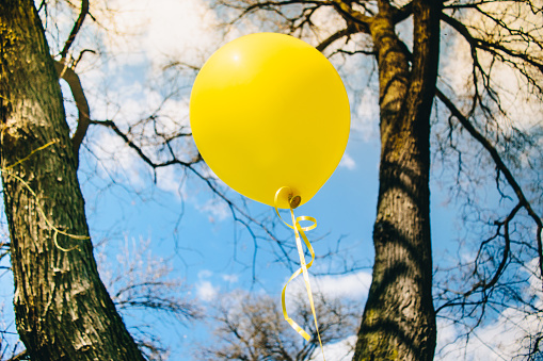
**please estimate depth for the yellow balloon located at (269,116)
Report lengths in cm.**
roughly 82.4 cm

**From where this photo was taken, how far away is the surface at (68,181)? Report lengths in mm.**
roughly 1022 mm

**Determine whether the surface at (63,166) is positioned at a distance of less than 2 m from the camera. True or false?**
true

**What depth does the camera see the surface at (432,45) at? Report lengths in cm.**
roughly 122.0 cm

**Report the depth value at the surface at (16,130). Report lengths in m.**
roughly 1.024 m

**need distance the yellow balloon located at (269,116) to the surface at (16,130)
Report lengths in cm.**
roughly 54.5 cm

